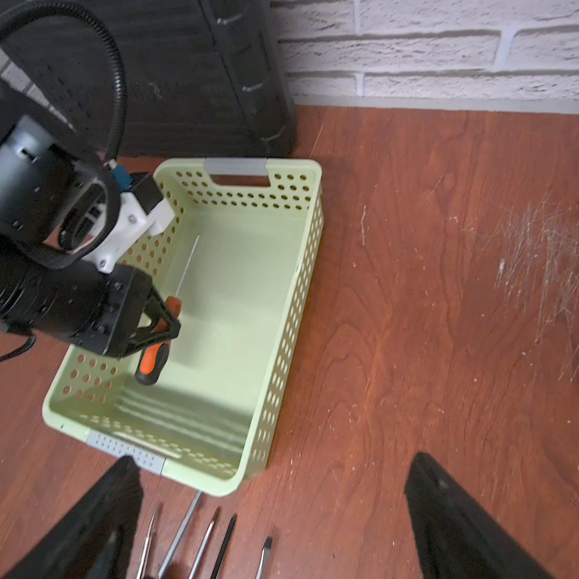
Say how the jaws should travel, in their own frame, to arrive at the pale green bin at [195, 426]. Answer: Left 7.9 cm, down 20.5 cm and forward 19.5 cm.
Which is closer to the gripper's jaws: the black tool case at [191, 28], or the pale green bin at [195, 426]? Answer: The pale green bin.
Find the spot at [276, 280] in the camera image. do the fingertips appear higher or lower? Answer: Lower.
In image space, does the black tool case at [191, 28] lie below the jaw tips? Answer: No.
